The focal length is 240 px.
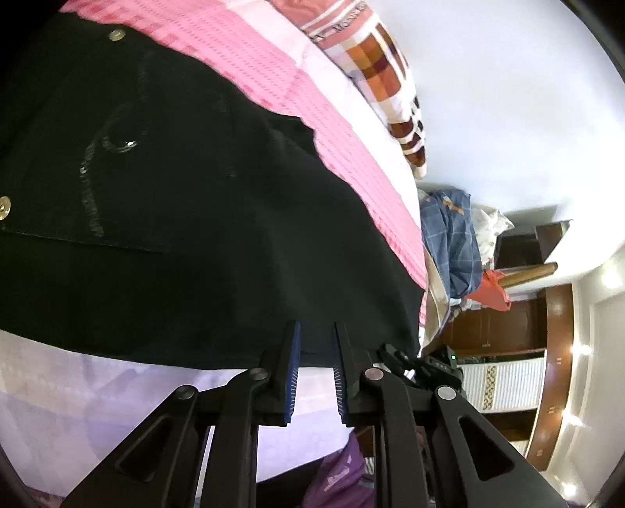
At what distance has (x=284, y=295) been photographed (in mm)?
197

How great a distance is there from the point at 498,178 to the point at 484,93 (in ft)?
1.600

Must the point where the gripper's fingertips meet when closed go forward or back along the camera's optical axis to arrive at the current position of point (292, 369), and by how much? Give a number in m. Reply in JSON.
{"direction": "back", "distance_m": 0.046}

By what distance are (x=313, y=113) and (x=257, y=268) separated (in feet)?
0.812

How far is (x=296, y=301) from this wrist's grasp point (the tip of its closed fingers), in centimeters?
8.2

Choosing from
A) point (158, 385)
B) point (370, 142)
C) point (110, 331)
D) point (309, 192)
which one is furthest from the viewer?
point (370, 142)

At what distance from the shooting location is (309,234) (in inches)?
9.17

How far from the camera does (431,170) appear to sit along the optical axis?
89.2cm

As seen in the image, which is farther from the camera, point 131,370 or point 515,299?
point 515,299

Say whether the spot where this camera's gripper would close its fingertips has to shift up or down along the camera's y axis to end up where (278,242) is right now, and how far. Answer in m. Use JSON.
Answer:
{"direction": "up", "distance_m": 0.053}

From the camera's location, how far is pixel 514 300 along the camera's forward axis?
104.35 inches

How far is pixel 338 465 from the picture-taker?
0.696 ft

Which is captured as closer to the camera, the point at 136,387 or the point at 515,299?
the point at 136,387

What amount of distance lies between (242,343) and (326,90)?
0.400 m

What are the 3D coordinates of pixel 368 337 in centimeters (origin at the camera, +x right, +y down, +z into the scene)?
(8.0, 10.2, 32.4)

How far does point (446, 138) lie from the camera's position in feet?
2.323

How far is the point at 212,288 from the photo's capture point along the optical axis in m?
0.147

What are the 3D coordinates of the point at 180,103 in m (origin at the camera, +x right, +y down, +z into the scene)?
(-0.084, -0.103, 0.110)

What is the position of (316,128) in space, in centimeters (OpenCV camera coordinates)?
(0.5, -18.7, 29.1)

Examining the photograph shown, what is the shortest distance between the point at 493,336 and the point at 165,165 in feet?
13.161

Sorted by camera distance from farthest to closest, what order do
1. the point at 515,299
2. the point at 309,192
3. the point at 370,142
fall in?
1. the point at 515,299
2. the point at 370,142
3. the point at 309,192

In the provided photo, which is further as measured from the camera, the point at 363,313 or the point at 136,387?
the point at 363,313

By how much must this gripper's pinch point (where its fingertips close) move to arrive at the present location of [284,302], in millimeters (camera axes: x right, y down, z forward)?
(-23, -4, 66)

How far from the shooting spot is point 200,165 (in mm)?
133

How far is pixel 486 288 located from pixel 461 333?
2.714m

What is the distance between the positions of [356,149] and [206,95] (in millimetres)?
314

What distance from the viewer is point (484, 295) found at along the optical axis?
1023 millimetres
